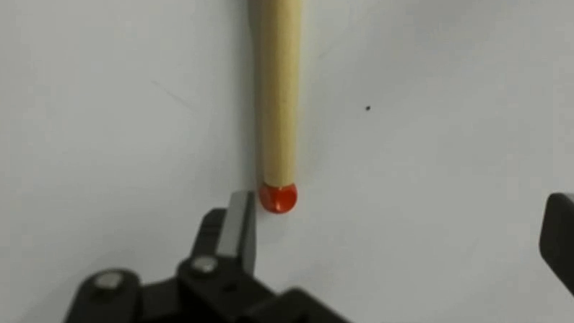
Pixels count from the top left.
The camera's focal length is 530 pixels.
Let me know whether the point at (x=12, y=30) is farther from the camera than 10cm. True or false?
True.

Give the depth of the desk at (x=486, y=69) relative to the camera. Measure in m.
About 0.193m.

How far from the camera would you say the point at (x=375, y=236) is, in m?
About 0.217m.

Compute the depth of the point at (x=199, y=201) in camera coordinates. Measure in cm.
About 20.8cm.

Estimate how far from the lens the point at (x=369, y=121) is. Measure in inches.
About 7.8in.

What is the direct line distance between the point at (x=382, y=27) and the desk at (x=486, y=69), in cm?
About 4.3cm.

